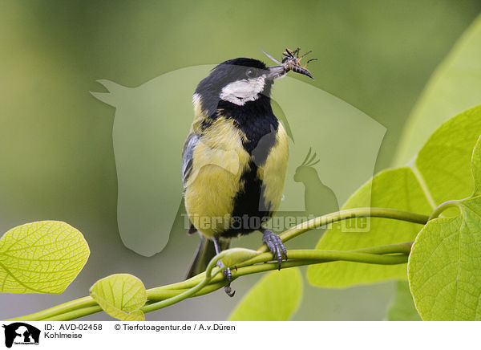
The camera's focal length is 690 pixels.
> Where along the depth axis is the great tit, counting from the camera? A rough figure will do. Don't use digits.
eleven inches
> Which is the closer of the two, the spot at pixel (x=259, y=135) or the spot at pixel (x=452, y=232)?
the spot at pixel (x=452, y=232)
> So is the spot at pixel (x=51, y=123) further from the camera than 20 inches, would you say? Write 1 for yes and 0 for no.
0
> What's the depth to the spot at pixel (x=1, y=126)? A rough figure will do. Don't use digits.
eleven inches
> How far off is the spot at pixel (x=51, y=123) from the great tit at (x=235, y=158)? A rough figure will do. Don't use digits.
three inches
> Tell me how far it is between the spot at pixel (x=452, y=232) and the spot at pixel (x=259, y=135). A rough figure will do. Don't use digits.
four inches
